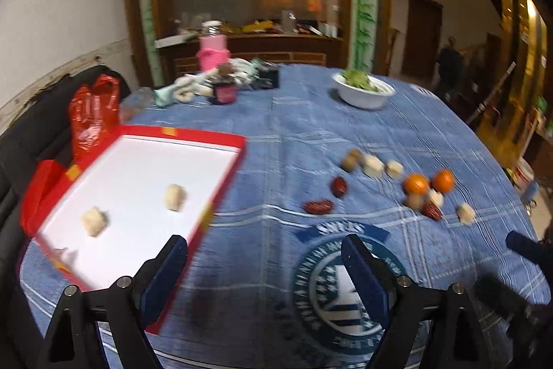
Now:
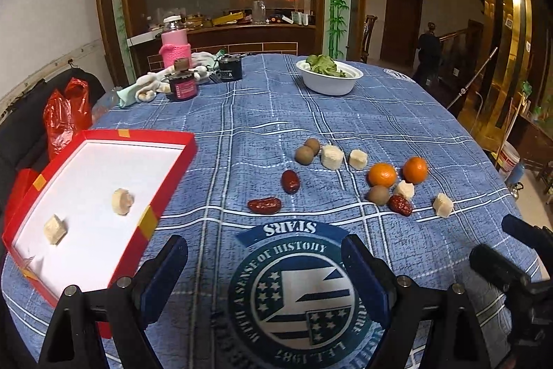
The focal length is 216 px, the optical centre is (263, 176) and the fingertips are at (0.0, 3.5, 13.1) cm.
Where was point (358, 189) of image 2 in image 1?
[395, 195]
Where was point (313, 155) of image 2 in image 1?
[356, 163]
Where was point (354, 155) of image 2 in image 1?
[392, 166]
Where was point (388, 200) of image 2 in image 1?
[422, 206]
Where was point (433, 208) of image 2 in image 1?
[457, 216]
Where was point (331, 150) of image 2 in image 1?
[372, 161]
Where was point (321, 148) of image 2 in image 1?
[363, 158]
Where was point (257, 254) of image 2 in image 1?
[314, 250]
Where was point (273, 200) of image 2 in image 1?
[327, 202]
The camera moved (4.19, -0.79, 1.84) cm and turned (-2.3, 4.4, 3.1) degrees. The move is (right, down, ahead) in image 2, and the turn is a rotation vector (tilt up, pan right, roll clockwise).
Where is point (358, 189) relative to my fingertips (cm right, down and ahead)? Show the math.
Same point in image 1: (395, 195)
Lens distortion: too large to triangulate
Estimated depth ≈ 23.2 cm
Right of the camera ≈ 10.9 cm
Down from the camera ≈ 1.4 cm
From the fingertips = (right, down, depth) − fingertips = (10.9, 1.4, 23.2) − (0.0, 3.5, 13.1) = (10.9, -2.1, 10.1) cm
Between the fingers? no
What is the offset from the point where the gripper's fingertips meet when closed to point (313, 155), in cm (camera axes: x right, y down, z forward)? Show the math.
Same point in image 1: (356, 163)
Lens distortion: too large to triangulate
Estimated depth ≈ 25.7 cm
Right of the camera = (x − centre x) × depth / focal length = (313 − 263) × 25.7 / 216 = 5.9 cm
Down from the camera = (y − centre y) × depth / focal length = (155 − 176) × 25.7 / 216 = -2.5 cm
From the fingertips = (right, down, depth) − fingertips = (5.9, -2.5, 25.7) − (0.0, 3.5, 13.1) = (5.9, -6.0, 12.6) cm
Between the fingers? no
